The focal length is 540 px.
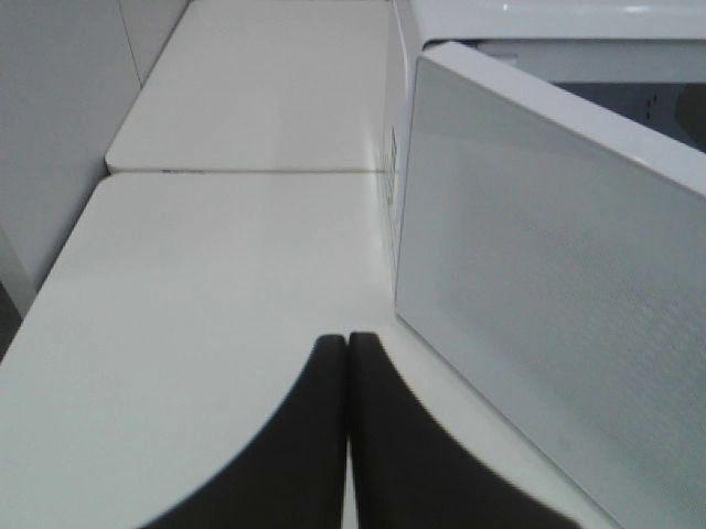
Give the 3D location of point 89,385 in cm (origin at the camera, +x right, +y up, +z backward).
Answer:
(-21.6, -12.0, -45.4)

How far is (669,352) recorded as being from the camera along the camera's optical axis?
284mm

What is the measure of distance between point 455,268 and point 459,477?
1.133 feet

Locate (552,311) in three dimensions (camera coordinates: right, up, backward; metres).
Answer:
(0.126, -0.044, -0.342)

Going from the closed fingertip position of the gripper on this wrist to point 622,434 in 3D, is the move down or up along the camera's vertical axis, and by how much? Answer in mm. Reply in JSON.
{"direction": "down", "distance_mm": 86}

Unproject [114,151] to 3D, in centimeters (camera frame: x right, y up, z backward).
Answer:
(-31.2, 11.7, -72.2)

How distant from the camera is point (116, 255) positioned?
575 mm

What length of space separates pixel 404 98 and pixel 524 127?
111 millimetres

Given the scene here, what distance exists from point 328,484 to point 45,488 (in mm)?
413

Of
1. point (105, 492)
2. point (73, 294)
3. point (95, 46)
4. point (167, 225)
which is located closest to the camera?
point (105, 492)

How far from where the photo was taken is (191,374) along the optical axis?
1.508 feet

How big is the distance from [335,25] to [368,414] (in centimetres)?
102.0

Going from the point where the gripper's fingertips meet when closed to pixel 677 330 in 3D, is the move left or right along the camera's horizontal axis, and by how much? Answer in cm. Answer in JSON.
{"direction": "right", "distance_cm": 16.4}

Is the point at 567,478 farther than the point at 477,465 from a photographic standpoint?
Yes

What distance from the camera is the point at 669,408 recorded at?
296 millimetres

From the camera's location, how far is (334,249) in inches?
22.56

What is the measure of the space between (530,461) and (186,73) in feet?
2.483

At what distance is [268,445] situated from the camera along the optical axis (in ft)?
0.252

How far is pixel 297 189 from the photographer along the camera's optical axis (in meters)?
0.656

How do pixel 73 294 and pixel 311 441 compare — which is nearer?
pixel 311 441

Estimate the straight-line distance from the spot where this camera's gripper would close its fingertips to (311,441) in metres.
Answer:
0.044

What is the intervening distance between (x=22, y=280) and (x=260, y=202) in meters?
0.253

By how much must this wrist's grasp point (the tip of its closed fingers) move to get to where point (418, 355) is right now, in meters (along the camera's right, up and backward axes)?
(0.058, -0.068, -0.349)

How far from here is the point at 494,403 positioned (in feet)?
1.404

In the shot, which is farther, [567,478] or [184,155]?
[184,155]

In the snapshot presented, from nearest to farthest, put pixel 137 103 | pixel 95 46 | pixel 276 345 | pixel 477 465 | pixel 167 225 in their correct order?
1. pixel 477 465
2. pixel 276 345
3. pixel 167 225
4. pixel 95 46
5. pixel 137 103

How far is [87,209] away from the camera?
63.5 cm
